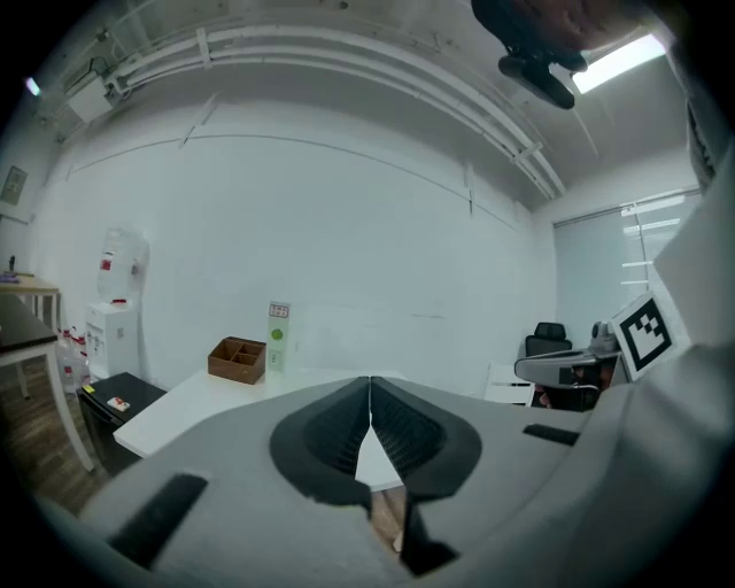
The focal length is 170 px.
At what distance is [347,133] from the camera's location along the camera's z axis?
104.2 cm

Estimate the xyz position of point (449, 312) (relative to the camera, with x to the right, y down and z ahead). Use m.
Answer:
(0.606, 0.148, 1.226)

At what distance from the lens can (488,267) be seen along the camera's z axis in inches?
54.69

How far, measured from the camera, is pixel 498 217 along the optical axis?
150.0 centimetres

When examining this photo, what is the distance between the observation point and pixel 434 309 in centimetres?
118.5

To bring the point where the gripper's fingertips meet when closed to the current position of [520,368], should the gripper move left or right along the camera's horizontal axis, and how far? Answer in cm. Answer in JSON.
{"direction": "right", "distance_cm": 18.9}

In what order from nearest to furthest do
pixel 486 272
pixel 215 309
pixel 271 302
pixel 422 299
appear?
1. pixel 271 302
2. pixel 215 309
3. pixel 422 299
4. pixel 486 272

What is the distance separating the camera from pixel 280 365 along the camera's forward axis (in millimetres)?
405

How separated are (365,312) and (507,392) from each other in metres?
0.985

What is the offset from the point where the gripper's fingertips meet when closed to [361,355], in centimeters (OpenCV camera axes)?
(-5.4, 32.6, 90.9)

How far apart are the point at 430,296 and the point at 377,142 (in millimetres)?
1270

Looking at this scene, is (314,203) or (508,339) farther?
(508,339)

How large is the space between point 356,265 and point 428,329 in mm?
662

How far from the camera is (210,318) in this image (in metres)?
0.769

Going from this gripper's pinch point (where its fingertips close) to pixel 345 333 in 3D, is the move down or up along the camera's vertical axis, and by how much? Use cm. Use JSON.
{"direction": "down", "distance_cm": 18.4}

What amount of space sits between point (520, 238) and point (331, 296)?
224.1cm

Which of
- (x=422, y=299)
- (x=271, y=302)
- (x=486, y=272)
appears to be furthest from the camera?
(x=486, y=272)

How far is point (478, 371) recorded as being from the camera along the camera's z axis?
132.4cm

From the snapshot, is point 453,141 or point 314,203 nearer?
point 314,203

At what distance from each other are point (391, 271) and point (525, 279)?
5.779 feet

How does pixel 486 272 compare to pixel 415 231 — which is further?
pixel 486 272

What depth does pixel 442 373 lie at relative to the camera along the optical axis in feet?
3.925

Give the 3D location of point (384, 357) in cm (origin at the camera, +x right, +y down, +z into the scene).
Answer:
(9.8, 41.1, 106.1)

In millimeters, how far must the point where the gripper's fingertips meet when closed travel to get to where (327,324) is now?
900

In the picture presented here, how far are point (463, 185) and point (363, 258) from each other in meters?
1.291

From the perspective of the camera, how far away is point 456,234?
4.201 feet

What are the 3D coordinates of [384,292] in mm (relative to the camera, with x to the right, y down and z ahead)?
(96, -6, 1076)
